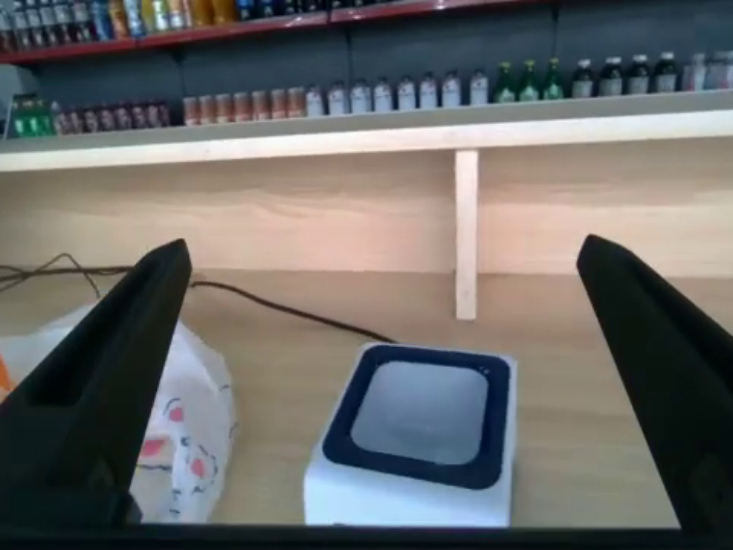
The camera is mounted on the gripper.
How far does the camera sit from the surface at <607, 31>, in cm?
About 175.1 cm from the camera.
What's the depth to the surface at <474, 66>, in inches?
Roughly 74.9 in from the viewpoint.
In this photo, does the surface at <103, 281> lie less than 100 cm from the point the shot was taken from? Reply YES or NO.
YES
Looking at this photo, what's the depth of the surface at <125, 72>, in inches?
Looks like 85.3 in.
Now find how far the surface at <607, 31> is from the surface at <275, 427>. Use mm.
Close to 1922 mm.
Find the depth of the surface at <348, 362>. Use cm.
Depth: 41.7 cm.
